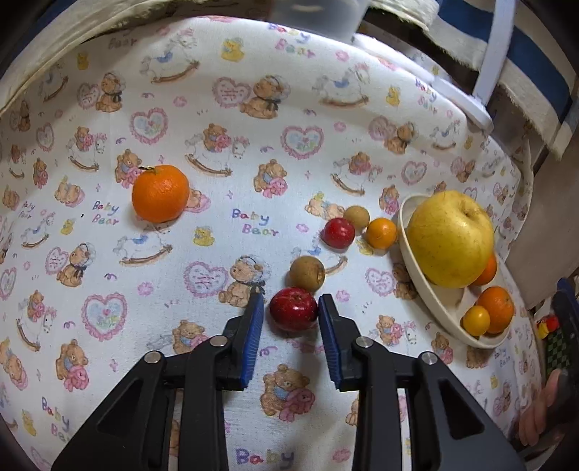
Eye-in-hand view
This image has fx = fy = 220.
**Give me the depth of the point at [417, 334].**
around 142 millimeters

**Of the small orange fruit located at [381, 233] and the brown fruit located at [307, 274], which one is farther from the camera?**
the small orange fruit

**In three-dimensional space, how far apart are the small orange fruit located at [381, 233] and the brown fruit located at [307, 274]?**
around 83 millimeters

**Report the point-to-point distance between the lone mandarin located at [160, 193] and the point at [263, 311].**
around 103 millimeters

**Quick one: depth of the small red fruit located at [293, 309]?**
around 113 millimeters

